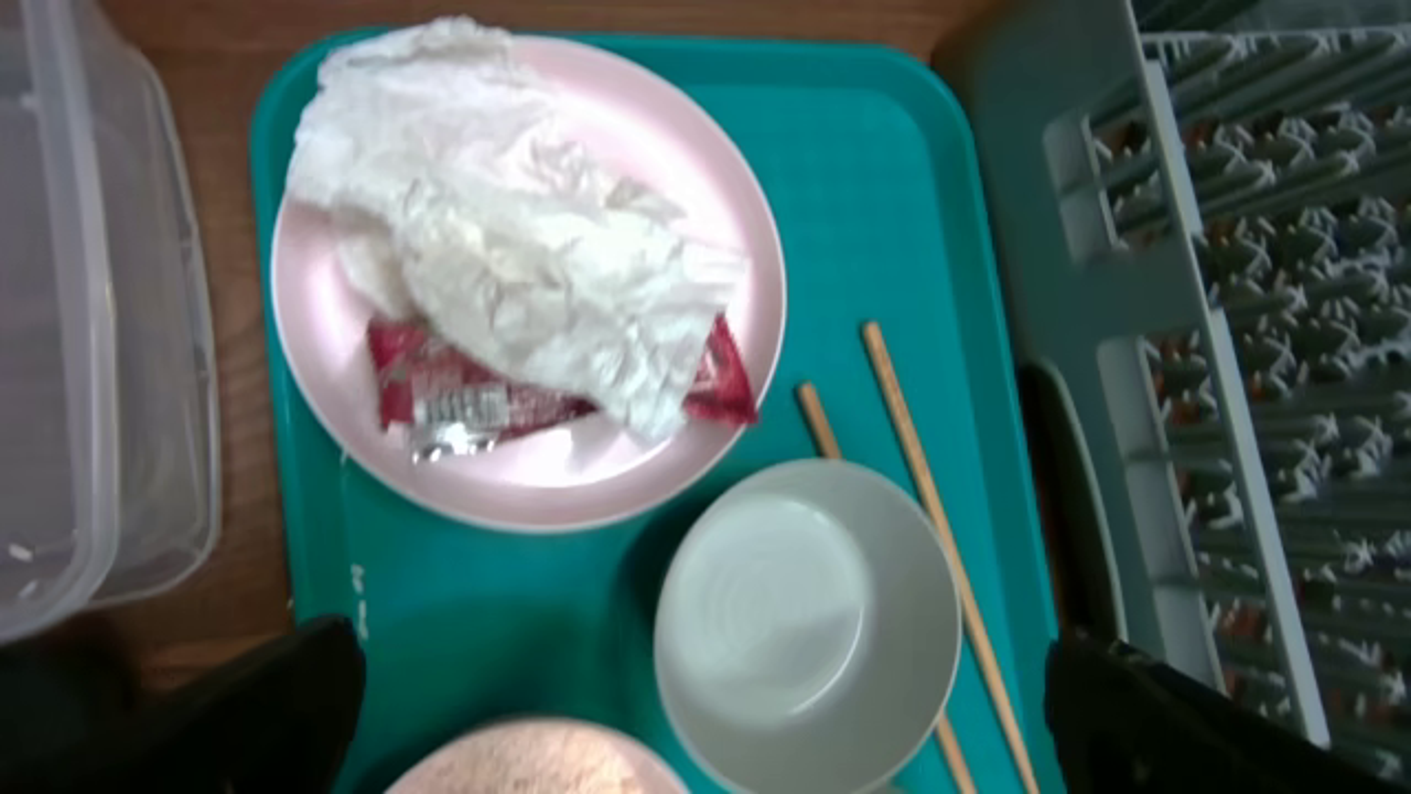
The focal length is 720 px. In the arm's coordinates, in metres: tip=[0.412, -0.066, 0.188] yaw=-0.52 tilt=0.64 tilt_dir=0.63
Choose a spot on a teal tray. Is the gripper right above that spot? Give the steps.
Teal tray: pixel (501, 616)
Where the gripper would land: (558, 544)
Error right in the picture: about -0.020 m
Error up in the picture: about -0.027 m
Picture right, in the arm's axes = (cos(yaw), sin(yaw)) = (cos(-0.52), sin(-0.52)) = (0.868, -0.497)
Picture up, in the arm's axes = (-sin(yaw), cos(yaw)) = (0.497, 0.868)
Move = error right * picture right + error up * picture up = -0.020 * (0.868, -0.497) + (-0.027) * (0.497, 0.868) = (-0.031, -0.013) m
New position = tip + move = (0.412, -0.066) + (-0.031, -0.013) = (0.381, -0.079) m
Distance to move = sqrt((-0.031)^2 + (-0.013)^2) = 0.034 m
Lined up (within 0.02 m)? 0.034 >= 0.02, so no
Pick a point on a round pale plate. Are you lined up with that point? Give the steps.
Round pale plate: pixel (569, 477)
Where the gripper would land: (558, 544)
Error right in the picture: about 0.003 m
Error up in the picture: about 0.026 m
Picture right, in the arm's axes = (cos(yaw), sin(yaw)) = (cos(-0.52), sin(-0.52)) = (0.868, -0.497)
Picture up, in the arm's axes = (-sin(yaw), cos(yaw)) = (0.497, 0.868)
Move = error right * picture right + error up * picture up = 0.003 * (0.868, -0.497) + 0.026 * (0.497, 0.868) = (0.016, 0.021) m
New position = tip + move = (0.412, -0.066) + (0.016, 0.021) = (0.428, -0.045) m
Distance to move = sqrt(0.016^2 + 0.021^2) = 0.026 m
Lined up (within 0.02 m)? 0.026 >= 0.02, so no
